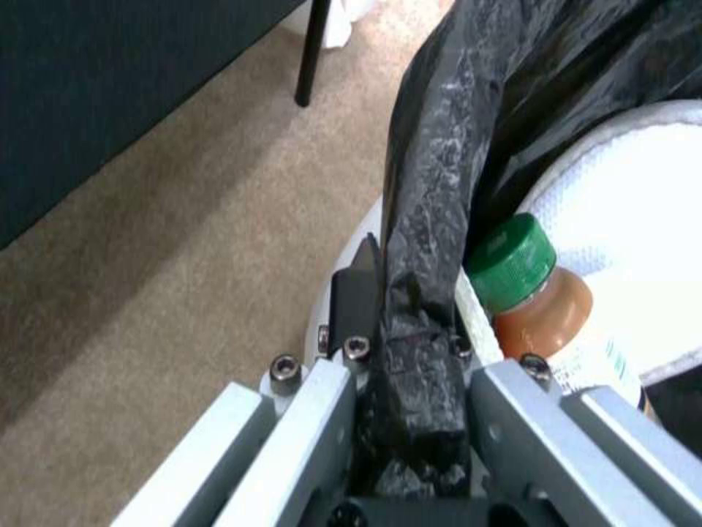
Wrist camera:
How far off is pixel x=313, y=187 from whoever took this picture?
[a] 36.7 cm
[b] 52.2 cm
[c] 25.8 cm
b
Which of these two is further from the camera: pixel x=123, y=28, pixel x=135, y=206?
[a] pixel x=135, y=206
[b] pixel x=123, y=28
a
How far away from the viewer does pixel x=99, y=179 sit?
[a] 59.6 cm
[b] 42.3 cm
b
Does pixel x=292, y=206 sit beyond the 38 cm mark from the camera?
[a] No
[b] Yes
b
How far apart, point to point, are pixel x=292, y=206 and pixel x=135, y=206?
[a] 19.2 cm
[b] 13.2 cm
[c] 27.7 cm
a
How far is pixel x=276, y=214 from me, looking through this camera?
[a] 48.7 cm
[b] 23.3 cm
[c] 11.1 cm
a
